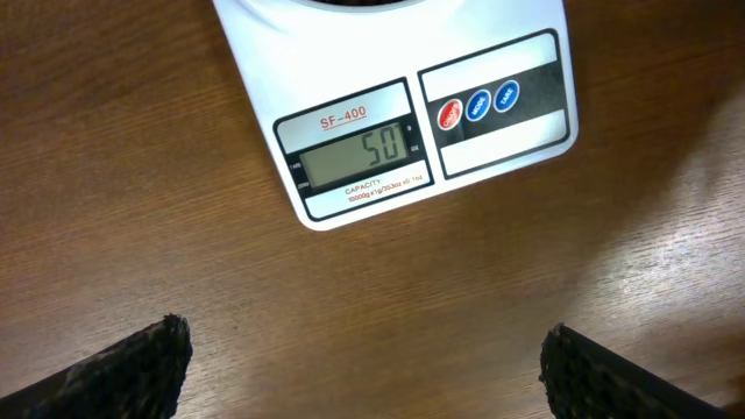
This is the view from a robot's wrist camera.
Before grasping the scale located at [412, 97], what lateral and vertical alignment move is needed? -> right: 20 mm, up: 41 mm
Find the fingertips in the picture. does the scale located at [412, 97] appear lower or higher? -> higher
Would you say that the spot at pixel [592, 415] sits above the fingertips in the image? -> no
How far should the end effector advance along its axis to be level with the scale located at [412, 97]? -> 117 mm
